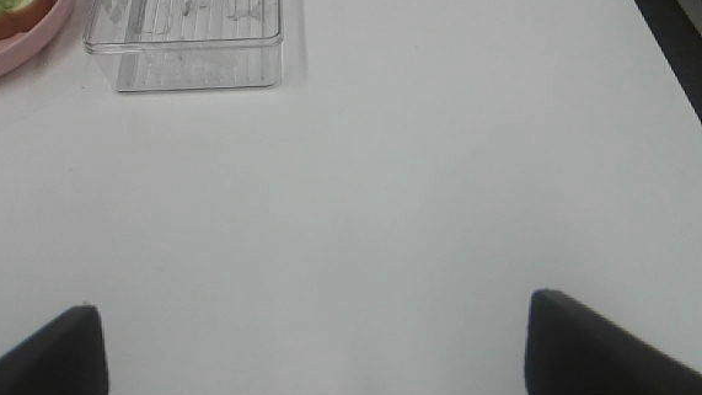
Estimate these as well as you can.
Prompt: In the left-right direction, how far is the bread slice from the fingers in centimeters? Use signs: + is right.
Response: -20.3

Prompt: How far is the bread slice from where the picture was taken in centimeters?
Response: 47.2

